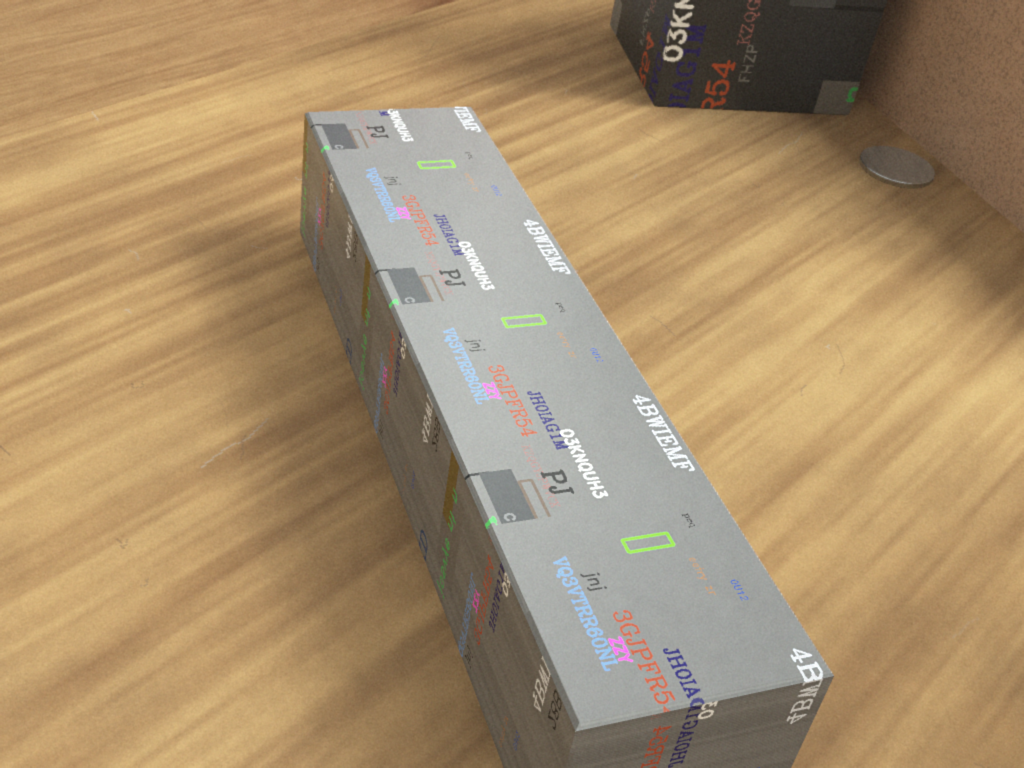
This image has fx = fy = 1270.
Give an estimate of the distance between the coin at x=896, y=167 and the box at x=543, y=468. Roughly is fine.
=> About 25 cm.
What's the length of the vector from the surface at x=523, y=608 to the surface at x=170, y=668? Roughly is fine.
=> About 7 cm.
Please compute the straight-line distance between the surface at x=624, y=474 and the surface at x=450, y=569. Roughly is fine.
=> About 4 cm.
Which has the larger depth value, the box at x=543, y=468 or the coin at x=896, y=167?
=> The coin.
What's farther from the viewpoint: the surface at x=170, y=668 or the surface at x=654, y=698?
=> The surface at x=170, y=668.
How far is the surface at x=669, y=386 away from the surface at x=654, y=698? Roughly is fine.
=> About 14 cm.
